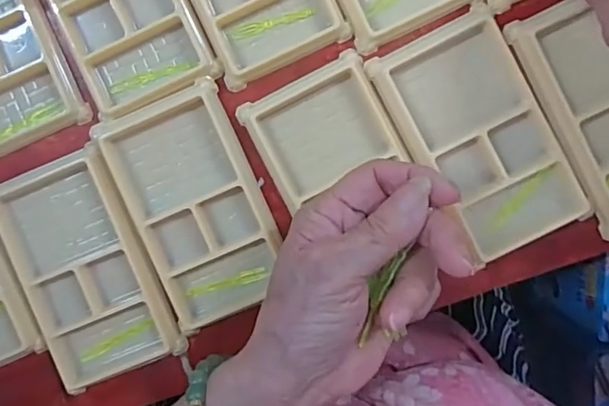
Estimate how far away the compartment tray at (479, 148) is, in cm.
29.0
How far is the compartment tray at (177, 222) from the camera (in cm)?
29.9
